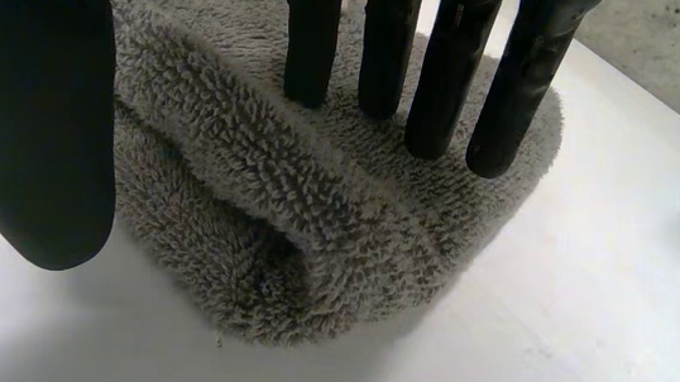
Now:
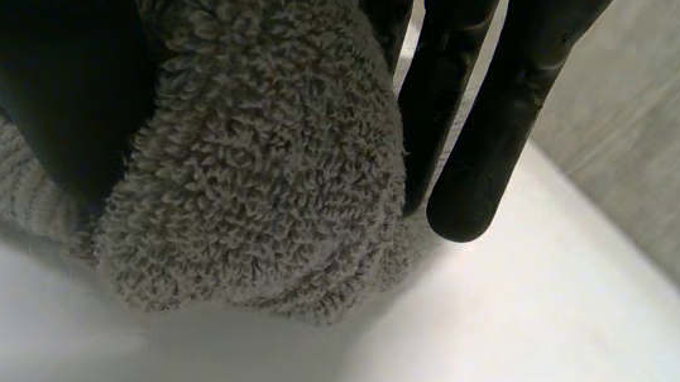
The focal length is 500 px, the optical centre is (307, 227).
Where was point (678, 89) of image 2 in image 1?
out of view
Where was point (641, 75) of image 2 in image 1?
out of view
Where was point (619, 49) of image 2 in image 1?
out of view
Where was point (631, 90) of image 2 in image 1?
out of view
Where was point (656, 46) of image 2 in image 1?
out of view
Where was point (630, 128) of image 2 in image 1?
out of view
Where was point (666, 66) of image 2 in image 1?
out of view
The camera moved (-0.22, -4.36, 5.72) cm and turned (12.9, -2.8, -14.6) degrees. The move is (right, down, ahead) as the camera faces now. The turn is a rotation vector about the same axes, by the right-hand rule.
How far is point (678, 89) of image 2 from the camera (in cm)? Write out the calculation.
In image 1: out of view, so can't triangulate
Depth ≈ 54.9 cm
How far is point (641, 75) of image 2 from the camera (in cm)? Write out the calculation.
In image 1: out of view, so can't triangulate
Depth ≈ 57.4 cm
